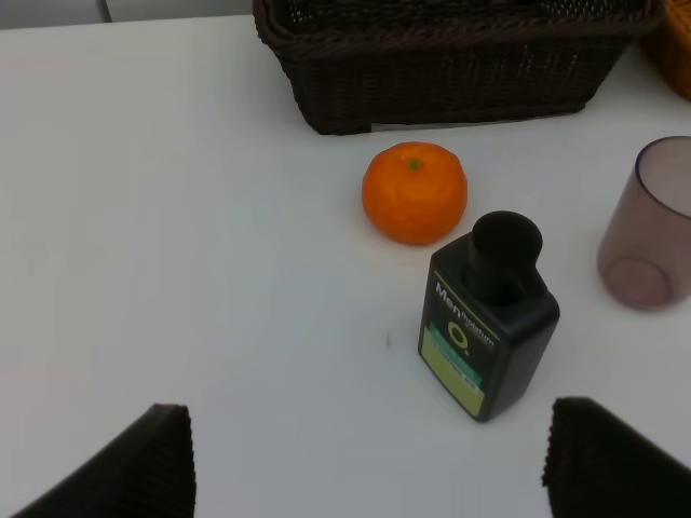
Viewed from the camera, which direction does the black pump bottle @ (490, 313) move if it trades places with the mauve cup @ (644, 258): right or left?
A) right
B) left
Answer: A) right
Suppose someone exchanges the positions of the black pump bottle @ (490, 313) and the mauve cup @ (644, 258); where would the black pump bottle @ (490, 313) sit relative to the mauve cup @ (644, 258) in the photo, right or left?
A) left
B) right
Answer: B) right
